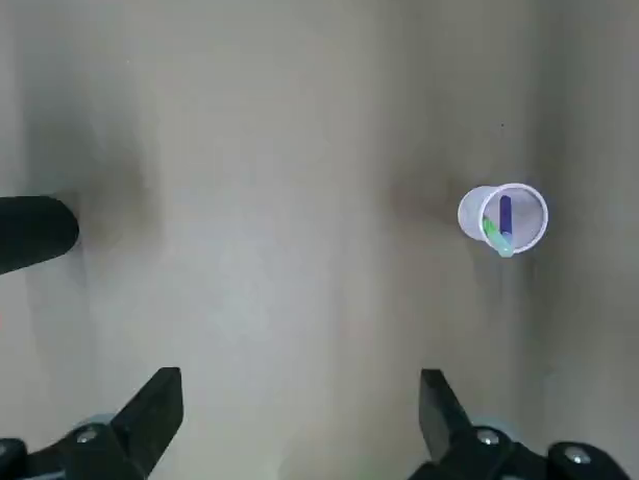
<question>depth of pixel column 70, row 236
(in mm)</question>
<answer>600</answer>
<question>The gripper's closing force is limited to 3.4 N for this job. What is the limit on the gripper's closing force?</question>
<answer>3.4 N</answer>
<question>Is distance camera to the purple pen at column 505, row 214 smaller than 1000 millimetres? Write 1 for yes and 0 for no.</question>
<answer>1</answer>
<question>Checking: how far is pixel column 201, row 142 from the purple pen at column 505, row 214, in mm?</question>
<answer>458</answer>
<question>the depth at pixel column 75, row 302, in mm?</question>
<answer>635</answer>
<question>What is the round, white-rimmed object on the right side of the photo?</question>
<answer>It is a small, pale cup-like container.</answer>
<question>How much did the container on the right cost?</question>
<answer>The photo can't show what it cost, so I can't tell.</answer>
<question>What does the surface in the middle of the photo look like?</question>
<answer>It is a plain, smooth, light greyish-beige surface with soft shadows.</answer>
